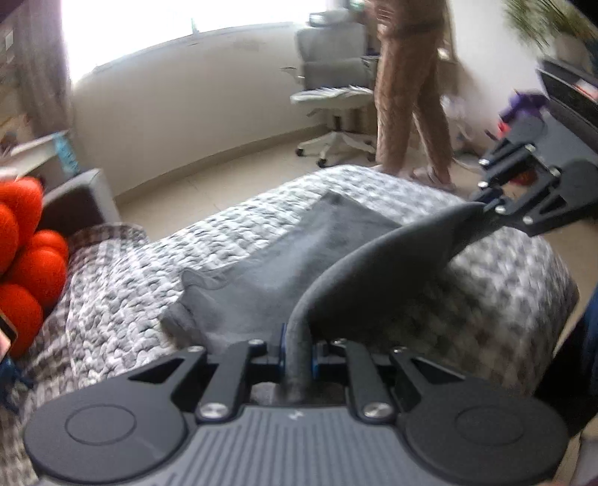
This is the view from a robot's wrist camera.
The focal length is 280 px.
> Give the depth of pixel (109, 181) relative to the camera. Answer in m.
1.705 metres.
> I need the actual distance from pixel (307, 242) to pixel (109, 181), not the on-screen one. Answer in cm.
205.2 centimetres.
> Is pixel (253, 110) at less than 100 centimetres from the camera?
Nope.
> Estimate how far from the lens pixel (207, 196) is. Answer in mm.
1637 millimetres.
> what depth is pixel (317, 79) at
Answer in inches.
64.3 inches.
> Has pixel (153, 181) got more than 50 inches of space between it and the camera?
Yep.
